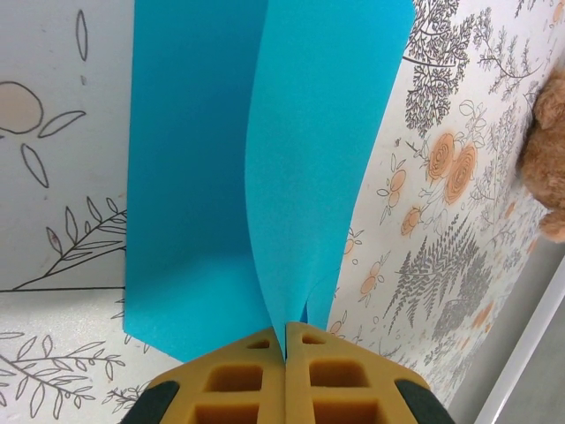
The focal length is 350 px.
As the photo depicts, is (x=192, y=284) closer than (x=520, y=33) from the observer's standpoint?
Yes

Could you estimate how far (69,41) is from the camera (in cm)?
6.5

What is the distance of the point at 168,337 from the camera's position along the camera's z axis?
108 mm

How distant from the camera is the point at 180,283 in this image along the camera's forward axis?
0.101 m

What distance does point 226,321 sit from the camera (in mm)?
113

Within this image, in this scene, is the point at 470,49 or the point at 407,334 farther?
the point at 407,334

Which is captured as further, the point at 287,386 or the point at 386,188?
the point at 386,188

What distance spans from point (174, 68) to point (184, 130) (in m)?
0.014

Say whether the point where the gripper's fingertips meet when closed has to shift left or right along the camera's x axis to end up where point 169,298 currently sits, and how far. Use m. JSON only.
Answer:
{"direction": "left", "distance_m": 0.034}

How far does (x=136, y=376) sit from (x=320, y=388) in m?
0.073

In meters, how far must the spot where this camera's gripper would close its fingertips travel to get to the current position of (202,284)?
0.030

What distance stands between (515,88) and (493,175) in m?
0.068

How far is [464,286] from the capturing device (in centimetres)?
34.6

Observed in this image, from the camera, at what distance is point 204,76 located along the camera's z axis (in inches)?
3.18

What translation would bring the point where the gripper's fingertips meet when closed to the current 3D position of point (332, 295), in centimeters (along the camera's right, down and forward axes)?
(2.4, 0.5, 7.4)

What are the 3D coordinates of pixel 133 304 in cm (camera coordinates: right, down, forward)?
(-4.0, 2.6, 9.6)

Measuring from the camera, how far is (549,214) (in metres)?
0.287

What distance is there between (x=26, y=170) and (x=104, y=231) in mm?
22

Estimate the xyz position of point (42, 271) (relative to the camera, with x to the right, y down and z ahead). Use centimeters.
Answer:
(-5.3, 1.3, 7.8)

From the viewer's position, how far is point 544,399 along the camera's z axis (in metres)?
0.595

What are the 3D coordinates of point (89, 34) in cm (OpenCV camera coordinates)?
(-3.7, -3.5, 6.7)

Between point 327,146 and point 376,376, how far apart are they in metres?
0.074

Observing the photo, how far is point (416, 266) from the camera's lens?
0.764 ft

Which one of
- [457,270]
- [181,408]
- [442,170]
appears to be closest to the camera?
[181,408]

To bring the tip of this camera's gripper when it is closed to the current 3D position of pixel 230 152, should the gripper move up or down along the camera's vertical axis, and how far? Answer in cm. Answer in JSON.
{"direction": "up", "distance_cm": 5.0}

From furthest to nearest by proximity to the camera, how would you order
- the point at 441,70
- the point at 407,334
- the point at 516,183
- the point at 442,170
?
the point at 516,183 → the point at 407,334 → the point at 442,170 → the point at 441,70

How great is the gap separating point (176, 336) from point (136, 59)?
0.080 metres
